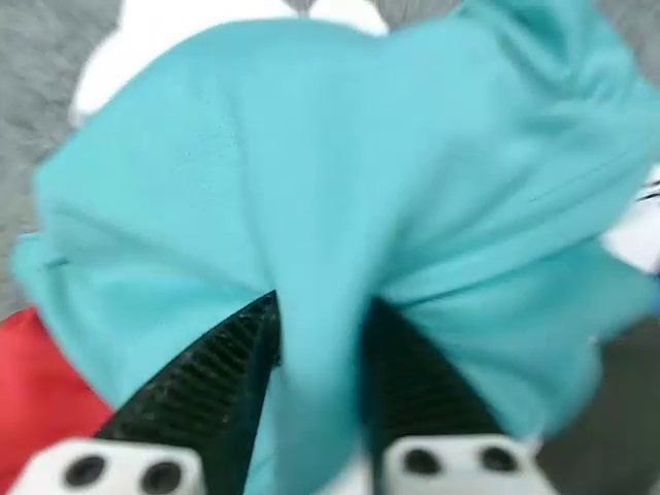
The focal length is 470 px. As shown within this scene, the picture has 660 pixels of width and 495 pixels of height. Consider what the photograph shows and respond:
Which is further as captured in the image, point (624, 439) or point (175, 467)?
point (624, 439)

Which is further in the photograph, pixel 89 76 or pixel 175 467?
pixel 89 76

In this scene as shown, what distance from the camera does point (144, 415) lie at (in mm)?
85

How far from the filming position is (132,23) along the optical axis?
220 millimetres

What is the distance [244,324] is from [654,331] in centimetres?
22.4

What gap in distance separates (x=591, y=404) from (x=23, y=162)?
0.30 metres

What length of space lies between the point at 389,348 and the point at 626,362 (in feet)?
0.63

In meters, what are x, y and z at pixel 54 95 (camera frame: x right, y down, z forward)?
(-0.126, -0.068, 0.220)

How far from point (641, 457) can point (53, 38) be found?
355 millimetres

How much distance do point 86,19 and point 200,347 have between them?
19.1 cm

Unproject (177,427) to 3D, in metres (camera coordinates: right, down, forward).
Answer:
(-0.026, 0.033, 0.083)

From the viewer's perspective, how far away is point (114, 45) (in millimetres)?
220

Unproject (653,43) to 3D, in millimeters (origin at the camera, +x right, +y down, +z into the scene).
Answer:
(165, -99, 233)

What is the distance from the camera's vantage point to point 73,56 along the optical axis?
22.0 centimetres

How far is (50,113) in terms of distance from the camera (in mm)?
220

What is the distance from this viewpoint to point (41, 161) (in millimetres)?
220

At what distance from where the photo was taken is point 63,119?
0.22 meters

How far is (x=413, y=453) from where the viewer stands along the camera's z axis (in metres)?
0.07

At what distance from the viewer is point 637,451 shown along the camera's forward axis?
0.24 meters

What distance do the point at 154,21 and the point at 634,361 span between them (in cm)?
28.7
